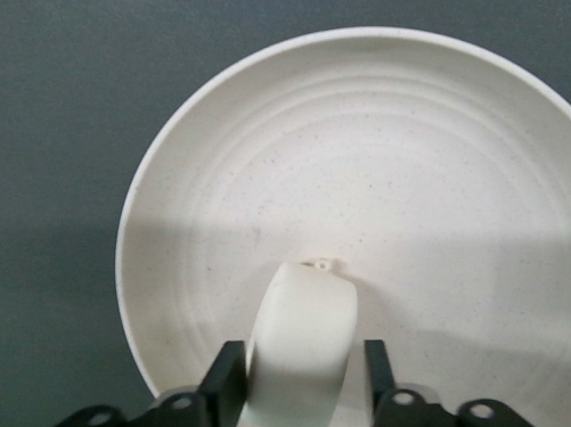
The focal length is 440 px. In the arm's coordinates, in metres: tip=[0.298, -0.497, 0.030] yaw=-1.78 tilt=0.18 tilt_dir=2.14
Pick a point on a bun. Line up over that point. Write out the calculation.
Bun: pixel (303, 352)
Where the gripper would land: (305, 383)
Error right in the picture ≈ 0.002 m
Error up in the picture ≈ 0.020 m
Picture right, in the arm's axes = (cos(yaw), sin(yaw)) = (cos(-1.78), sin(-1.78)) = (-0.208, -0.978)
Picture up, in the arm's axes = (-sin(yaw), cos(yaw)) = (0.978, -0.208)
Move = error right * picture right + error up * picture up = 0.002 * (-0.208, -0.978) + 0.020 * (0.978, -0.208) = (0.019, -0.006) m
Target = tip + move = (0.298, -0.497) + (0.019, -0.006) = (0.317, -0.503) m
Length of the move = sqrt(0.019^2 + (-0.006)^2) = 0.01992 m
Lined up before moving (within 0.02 m)? 0.01992 < 0.02, so yes
